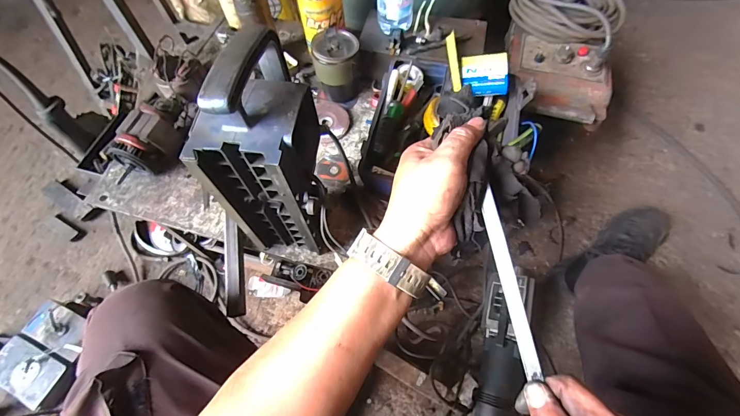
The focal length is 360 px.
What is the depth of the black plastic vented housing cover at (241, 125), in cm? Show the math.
Endpoints: (257, 25), (259, 248)
Physical size: about 29.0 cm
Size in pixels = sqrt((259 - 257)^2 + (248 - 25)^2) = 223 px
Depth = focal length * physical size / size in pixels = 360 * 29.0 / 223 = 46.8 cm
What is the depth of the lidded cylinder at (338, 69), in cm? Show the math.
Endpoints: (335, 27), (335, 102)
Physical size: about 14.5 cm
Size in pixels = 102 - 27 = 75 px
Depth = focal length * physical size / size in pixels = 360 * 14.5 / 75 = 69.6 cm
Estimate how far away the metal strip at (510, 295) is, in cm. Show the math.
Endpoints: (484, 193), (535, 381)
Physical size: about 16.3 cm
Size in pixels = sqrt((535 - 484)^2 + (381 - 193)^2) = 195 px
Depth = focal length * physical size / size in pixels = 360 * 16.3 / 195 = 30.1 cm
